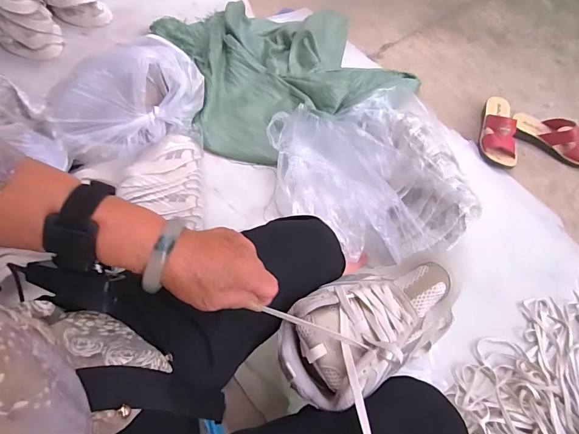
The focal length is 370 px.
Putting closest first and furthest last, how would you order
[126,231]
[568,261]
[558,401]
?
[126,231]
[558,401]
[568,261]

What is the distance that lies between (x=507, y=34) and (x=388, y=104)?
2.287ft

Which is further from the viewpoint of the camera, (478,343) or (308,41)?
(308,41)

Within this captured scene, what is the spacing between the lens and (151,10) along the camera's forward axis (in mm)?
1317

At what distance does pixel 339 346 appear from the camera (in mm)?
369

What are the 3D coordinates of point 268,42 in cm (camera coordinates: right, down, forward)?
(-6.5, -53.6, 115.3)

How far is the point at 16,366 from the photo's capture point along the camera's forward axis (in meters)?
0.17

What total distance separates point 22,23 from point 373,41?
106.2 cm

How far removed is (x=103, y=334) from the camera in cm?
31.4

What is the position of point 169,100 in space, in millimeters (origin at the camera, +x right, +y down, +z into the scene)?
(-275, -266, 857)

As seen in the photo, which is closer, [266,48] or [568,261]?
[568,261]

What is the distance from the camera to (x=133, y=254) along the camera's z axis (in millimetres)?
287

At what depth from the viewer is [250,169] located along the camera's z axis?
973 mm

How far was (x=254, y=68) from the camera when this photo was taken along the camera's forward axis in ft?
3.65

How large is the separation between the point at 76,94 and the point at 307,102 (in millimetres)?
552

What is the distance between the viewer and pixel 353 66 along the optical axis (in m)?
1.15

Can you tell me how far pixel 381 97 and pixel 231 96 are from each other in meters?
0.46

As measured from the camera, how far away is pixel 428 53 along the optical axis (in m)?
1.18

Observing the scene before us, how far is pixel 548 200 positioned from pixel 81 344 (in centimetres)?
105.8

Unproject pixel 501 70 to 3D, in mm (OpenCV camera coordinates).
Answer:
(665, -459, 1175)

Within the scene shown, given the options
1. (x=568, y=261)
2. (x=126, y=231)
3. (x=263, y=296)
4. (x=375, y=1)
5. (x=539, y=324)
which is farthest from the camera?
(x=375, y=1)

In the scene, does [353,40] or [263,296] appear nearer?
[263,296]

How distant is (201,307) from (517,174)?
95.2 cm
